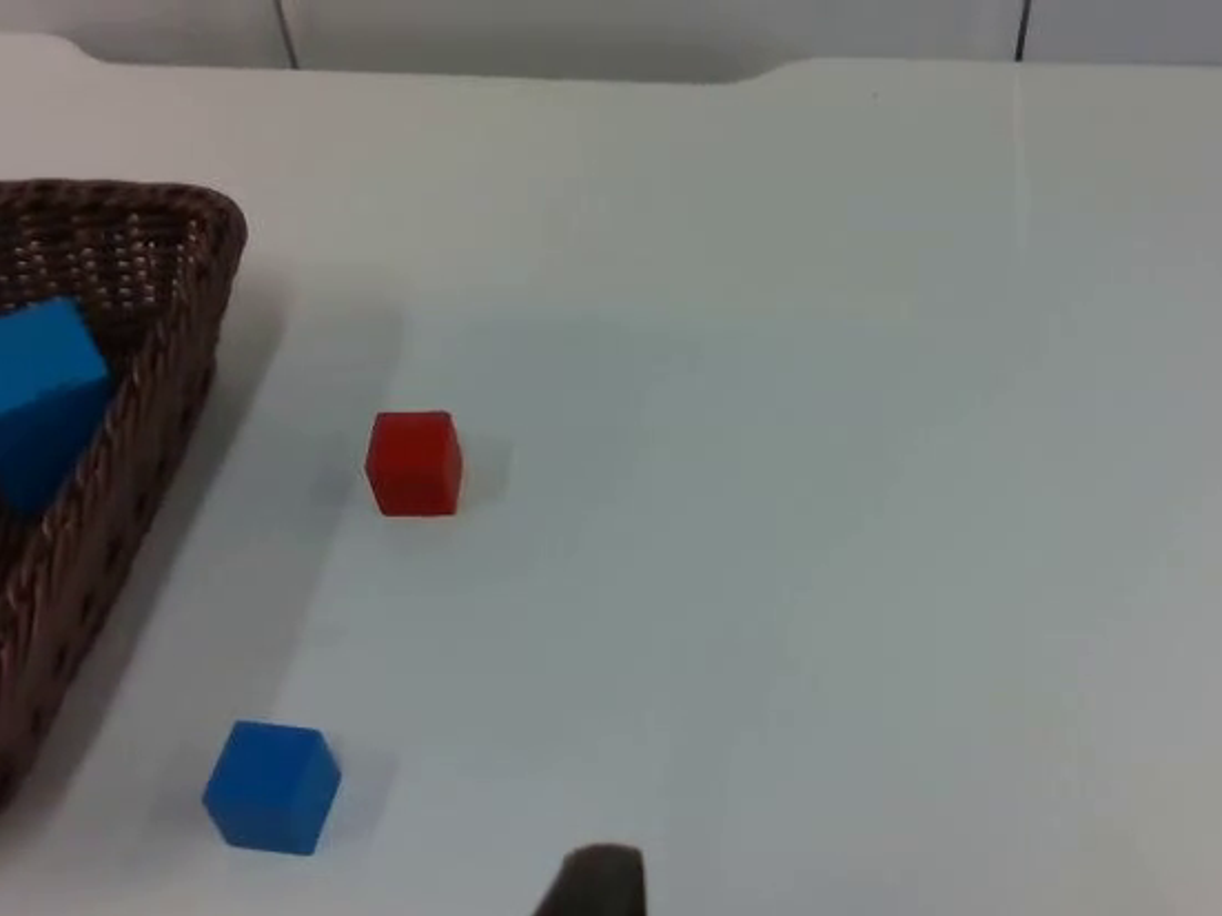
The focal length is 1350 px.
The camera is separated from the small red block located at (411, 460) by 19.8 in.
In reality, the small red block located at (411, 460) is 1.4 in wide.
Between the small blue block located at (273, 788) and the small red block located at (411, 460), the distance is 5.6 in.
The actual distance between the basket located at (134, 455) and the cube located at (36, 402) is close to 1.8 in.
